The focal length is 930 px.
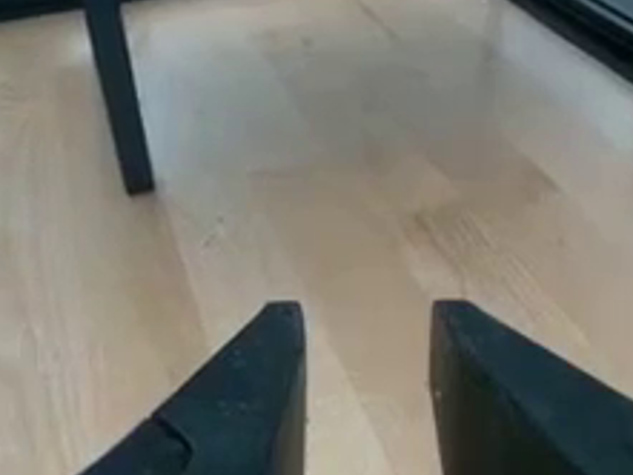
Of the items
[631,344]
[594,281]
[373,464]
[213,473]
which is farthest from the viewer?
[594,281]

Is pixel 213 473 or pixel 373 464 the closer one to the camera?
pixel 213 473

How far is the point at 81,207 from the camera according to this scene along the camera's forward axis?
0.47 m

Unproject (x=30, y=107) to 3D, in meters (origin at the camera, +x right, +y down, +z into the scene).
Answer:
(-0.181, -0.083, 0.573)

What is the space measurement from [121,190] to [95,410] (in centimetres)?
16.2

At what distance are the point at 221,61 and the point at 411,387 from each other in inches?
13.12

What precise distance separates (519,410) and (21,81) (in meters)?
0.59

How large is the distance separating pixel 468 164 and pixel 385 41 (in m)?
0.18

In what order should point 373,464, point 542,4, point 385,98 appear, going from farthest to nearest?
1. point 542,4
2. point 385,98
3. point 373,464

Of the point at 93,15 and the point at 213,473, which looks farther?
the point at 93,15

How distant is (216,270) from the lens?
41.8 centimetres

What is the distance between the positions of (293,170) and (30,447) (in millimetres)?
211

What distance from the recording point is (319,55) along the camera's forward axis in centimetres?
61.6

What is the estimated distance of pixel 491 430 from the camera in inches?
3.34

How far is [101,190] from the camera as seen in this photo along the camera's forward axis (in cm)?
48.2

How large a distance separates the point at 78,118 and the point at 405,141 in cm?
20.1

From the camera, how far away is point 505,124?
518mm

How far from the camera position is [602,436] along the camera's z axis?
0.07m

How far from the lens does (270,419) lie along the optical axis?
0.246 ft

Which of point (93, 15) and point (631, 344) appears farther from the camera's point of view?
point (93, 15)

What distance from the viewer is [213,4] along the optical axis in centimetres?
71.0

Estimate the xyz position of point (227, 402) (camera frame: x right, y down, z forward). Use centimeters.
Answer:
(-0.8, 1.4, 7.8)

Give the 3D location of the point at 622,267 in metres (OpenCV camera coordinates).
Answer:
(0.131, 0.012, 0.405)
